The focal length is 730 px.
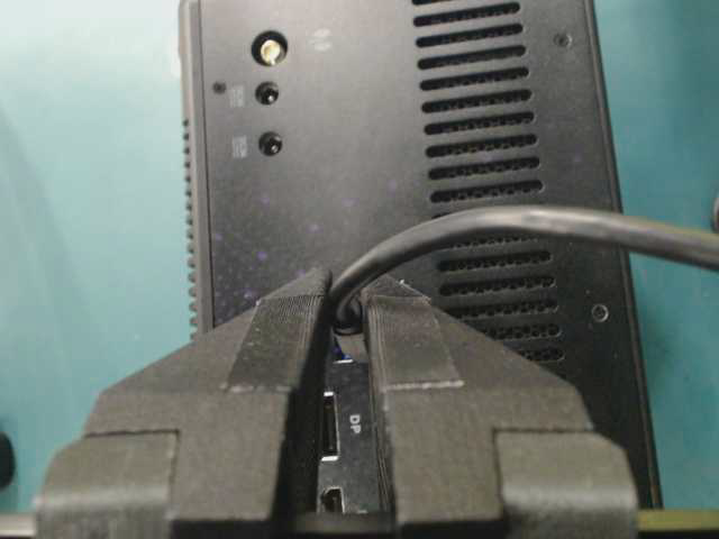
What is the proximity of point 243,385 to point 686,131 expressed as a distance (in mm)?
328

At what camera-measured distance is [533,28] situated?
194mm

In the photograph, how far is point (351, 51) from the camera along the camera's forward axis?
200mm

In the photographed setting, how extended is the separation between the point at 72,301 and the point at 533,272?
0.285 metres

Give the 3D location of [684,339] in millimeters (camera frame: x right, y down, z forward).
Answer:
(159, 29, 353)

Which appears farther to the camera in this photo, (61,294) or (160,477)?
(61,294)

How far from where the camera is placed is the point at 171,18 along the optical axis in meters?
0.401

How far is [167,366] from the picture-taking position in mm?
103

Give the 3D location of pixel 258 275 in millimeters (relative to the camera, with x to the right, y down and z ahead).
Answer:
(-26, -1, 195)

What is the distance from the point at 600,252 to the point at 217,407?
12.4 centimetres

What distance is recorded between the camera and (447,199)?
0.638 feet

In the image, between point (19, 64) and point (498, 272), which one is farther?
point (19, 64)

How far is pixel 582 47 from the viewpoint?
7.52 inches

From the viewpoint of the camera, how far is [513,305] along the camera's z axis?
0.187 m

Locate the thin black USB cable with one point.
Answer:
(517, 230)

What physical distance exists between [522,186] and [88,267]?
0.275 m

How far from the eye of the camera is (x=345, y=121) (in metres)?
0.198

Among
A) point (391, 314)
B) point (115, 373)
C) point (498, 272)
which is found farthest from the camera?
point (115, 373)
